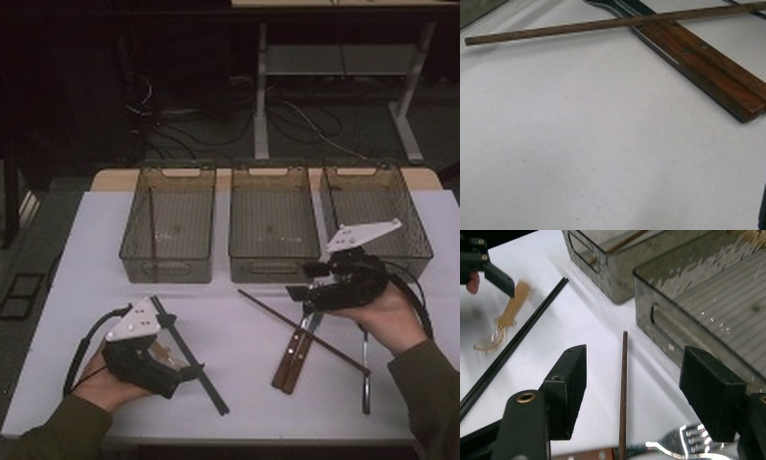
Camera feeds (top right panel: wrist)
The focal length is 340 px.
The point at (738,133) from the wood-handled fork located at (670,28), distance, in centimeters?
I'd say 9.2 cm.
Tell me the distance from the camera to the wood-handled fork located at (670,28). Answer in centimeters.
It's 25.2 cm away.
the depth at the point at (650,36), in centimeters?
Looks like 24.5 cm.
